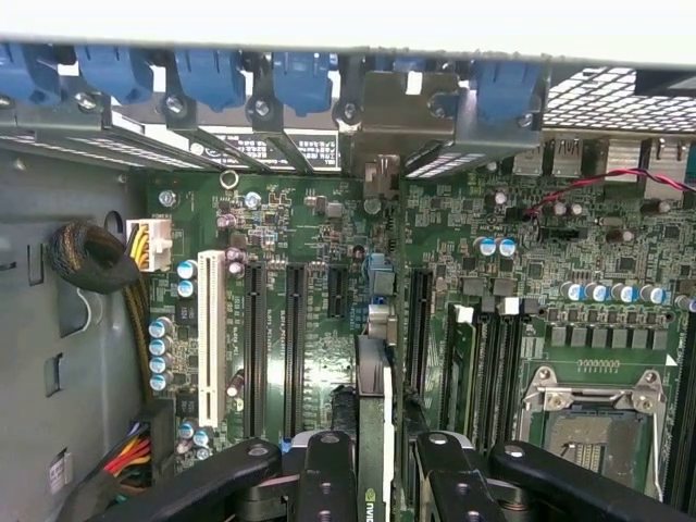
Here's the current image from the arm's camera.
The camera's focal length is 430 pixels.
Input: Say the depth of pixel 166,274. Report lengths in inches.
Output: 8.4 inches
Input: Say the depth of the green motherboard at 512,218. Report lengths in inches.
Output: 8.1 inches
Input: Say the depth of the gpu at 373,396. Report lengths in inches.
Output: 5.4 inches
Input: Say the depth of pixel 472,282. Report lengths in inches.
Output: 8.3 inches
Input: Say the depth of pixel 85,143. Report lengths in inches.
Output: 4.8 inches
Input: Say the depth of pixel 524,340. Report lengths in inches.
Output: 8.6 inches
